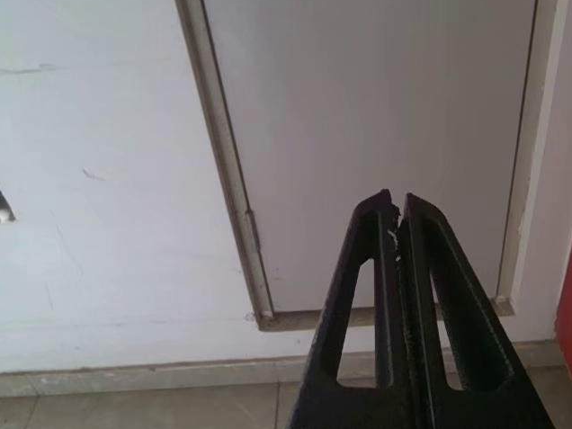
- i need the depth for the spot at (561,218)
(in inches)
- 42.6 inches
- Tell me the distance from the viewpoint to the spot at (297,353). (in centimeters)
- 140.0 centimeters
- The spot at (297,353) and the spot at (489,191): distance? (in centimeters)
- 60.2 centimeters
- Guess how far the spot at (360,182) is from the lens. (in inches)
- 43.8 inches
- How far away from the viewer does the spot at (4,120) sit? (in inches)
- 42.0 inches
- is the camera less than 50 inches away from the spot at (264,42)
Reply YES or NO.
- YES
